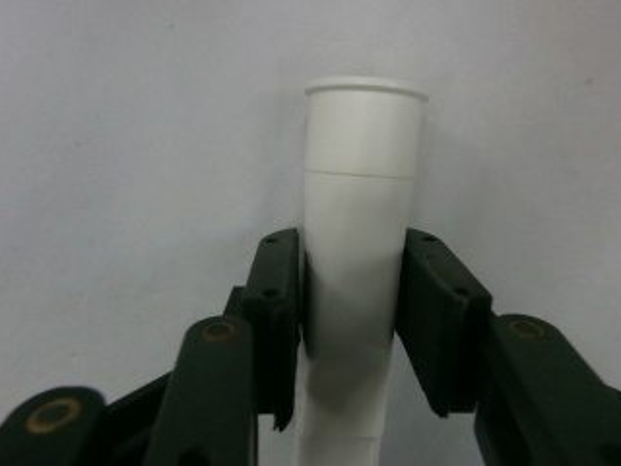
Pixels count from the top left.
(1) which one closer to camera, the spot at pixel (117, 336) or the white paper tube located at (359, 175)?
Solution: The white paper tube located at (359, 175)
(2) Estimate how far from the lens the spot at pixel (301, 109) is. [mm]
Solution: Approx. 110mm
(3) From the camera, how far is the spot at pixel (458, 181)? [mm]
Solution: Approx. 112mm
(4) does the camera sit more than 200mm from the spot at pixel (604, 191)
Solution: No
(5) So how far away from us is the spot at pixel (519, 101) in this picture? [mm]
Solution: Approx. 110mm
